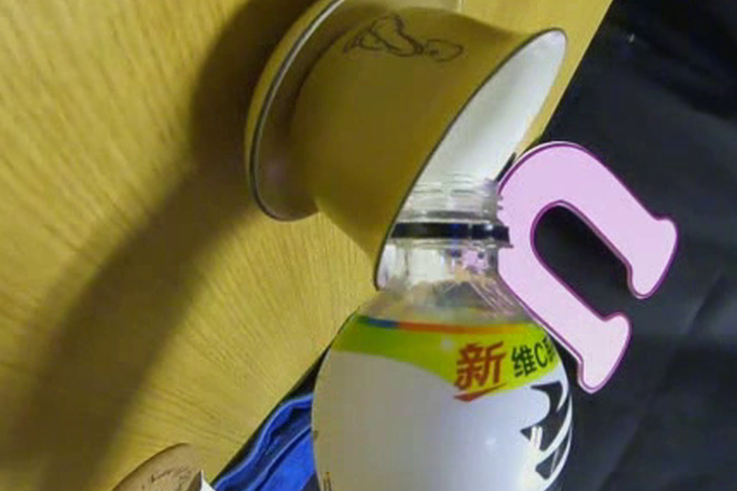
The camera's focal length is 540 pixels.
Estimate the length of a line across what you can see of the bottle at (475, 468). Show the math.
Actual size ≈ 5.9 cm
Opposite edges: (319, 468), (562, 468)
Size in pixels = 562 - 319 = 243 px
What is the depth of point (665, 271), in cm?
83.1
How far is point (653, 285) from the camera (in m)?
0.82
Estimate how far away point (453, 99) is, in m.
0.09
